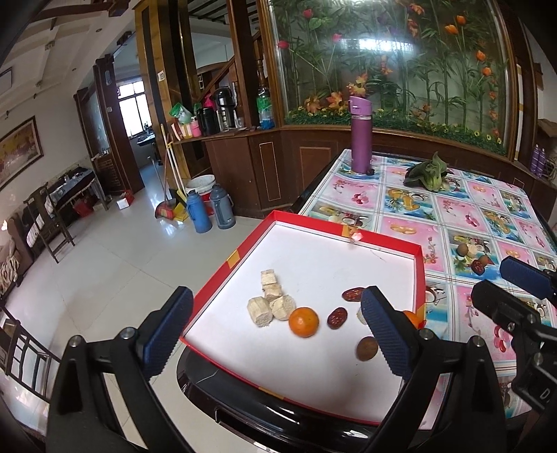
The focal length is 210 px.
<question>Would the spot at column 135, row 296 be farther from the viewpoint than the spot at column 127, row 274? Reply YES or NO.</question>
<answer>NO</answer>
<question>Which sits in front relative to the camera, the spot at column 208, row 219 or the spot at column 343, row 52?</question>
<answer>the spot at column 343, row 52</answer>
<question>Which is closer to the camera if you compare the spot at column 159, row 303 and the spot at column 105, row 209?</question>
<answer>the spot at column 159, row 303</answer>
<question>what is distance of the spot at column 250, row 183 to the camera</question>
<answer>1.62 meters</answer>
